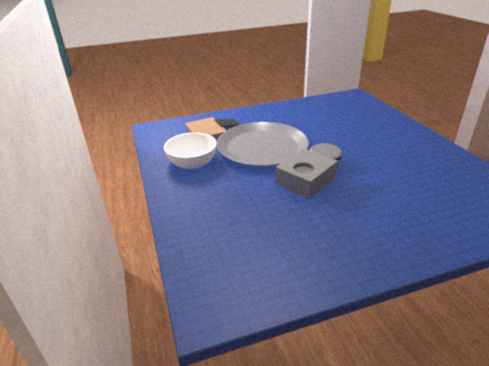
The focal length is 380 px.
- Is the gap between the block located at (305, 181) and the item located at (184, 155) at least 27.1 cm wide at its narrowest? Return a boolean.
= False
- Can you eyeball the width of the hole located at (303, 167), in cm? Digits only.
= 5.1
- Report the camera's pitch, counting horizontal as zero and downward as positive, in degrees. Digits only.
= 34
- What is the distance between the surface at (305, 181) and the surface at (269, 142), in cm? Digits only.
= 28.6
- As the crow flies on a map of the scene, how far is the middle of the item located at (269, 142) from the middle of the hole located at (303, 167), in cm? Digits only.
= 22.1
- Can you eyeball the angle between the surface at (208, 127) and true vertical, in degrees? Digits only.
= 90
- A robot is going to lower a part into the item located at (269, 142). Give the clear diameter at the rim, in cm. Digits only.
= 26.0
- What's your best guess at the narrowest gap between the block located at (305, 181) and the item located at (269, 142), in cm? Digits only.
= 1.4
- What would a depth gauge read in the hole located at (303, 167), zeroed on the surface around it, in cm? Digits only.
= 1.3
